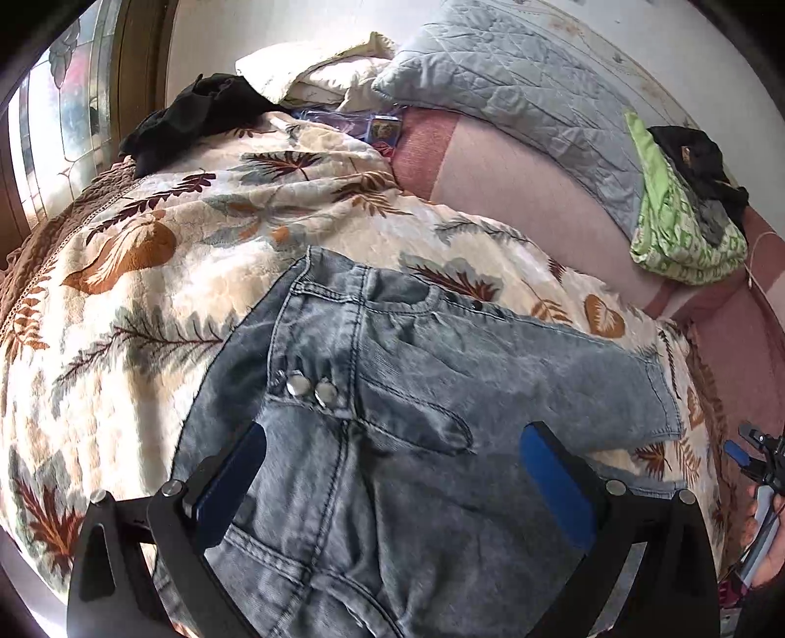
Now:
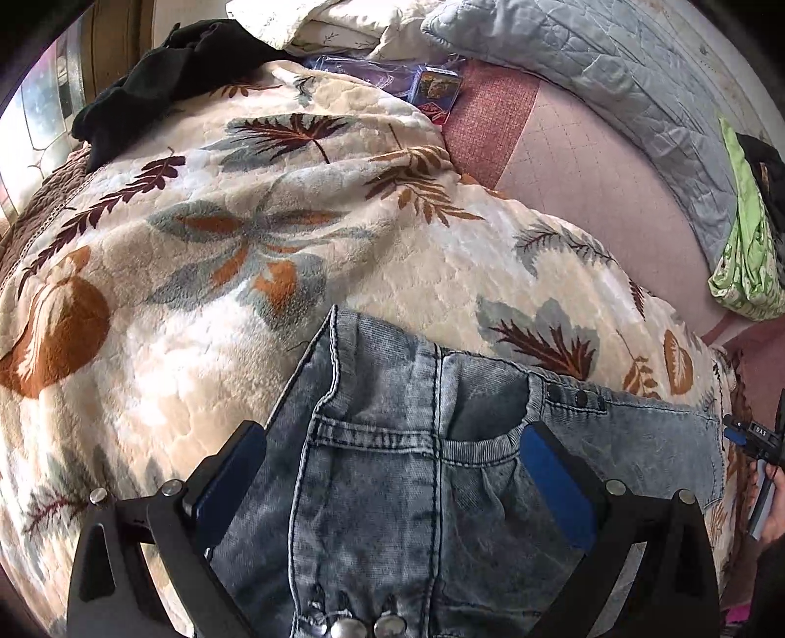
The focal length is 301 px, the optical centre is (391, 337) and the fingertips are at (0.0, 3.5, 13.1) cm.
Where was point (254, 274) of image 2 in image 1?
[265, 233]
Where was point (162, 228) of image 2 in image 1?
[212, 205]
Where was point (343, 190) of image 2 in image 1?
[318, 196]
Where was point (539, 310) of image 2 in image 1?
[448, 262]
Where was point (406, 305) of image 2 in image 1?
[352, 252]
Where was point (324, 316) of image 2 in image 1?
[304, 251]
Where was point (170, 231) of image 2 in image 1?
[216, 208]
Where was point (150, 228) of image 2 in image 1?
[205, 204]
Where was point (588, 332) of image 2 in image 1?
[492, 278]
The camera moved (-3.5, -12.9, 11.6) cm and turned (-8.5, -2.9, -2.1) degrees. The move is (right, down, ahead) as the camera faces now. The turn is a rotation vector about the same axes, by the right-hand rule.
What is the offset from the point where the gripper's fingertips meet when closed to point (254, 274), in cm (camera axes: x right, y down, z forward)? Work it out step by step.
Match in image 1: (265, 233)
Lens distortion: too large to triangulate
Depth by eye ~ 18.1 cm
Right of the camera ~ -9.0 cm
Down from the camera ~ -4.1 cm
Offset = (right, down, depth) - fingertips = (-9.0, -4.1, 18.1) - (0.0, 3.5, 13.1) = (-9.0, -7.6, 5.0) cm
Would closing now pinch that exact spot? no
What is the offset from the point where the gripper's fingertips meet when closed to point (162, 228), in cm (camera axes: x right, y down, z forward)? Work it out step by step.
Match in image 1: (212, 205)
Lens distortion: too large to triangulate
Depth by eye ~ 15.0 cm
Right of the camera ~ -15.5 cm
Down from the camera ~ -7.4 cm
Offset = (right, down, depth) - fingertips = (-15.5, -7.4, 15.0) - (0.0, 3.5, 13.1) = (-15.5, -10.9, 1.9) cm
Would closing now pinch that exact spot? no
